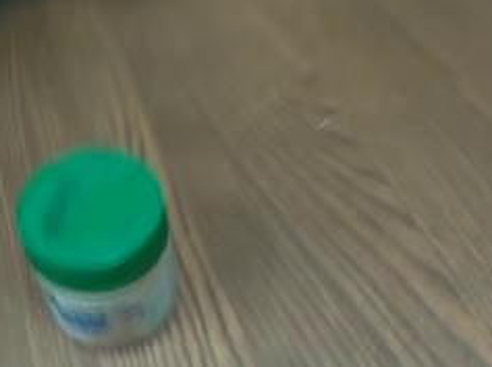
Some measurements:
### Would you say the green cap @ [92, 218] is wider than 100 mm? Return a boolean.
False

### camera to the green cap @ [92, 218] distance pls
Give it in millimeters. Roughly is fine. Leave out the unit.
291

